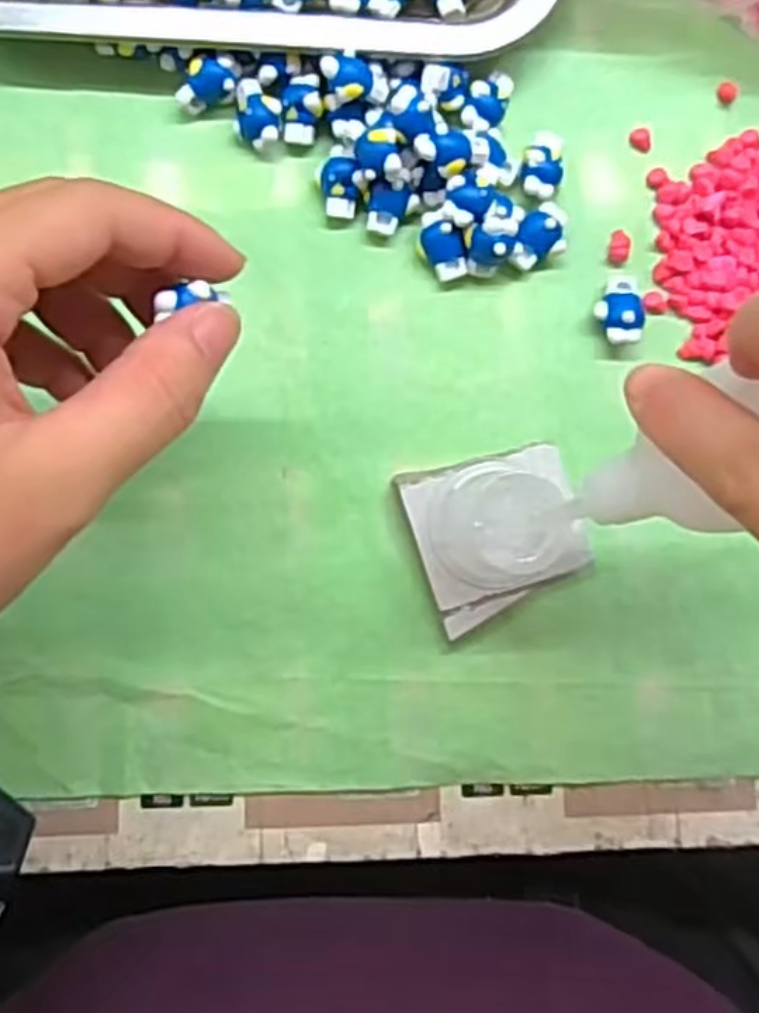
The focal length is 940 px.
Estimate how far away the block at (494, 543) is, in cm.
28.4
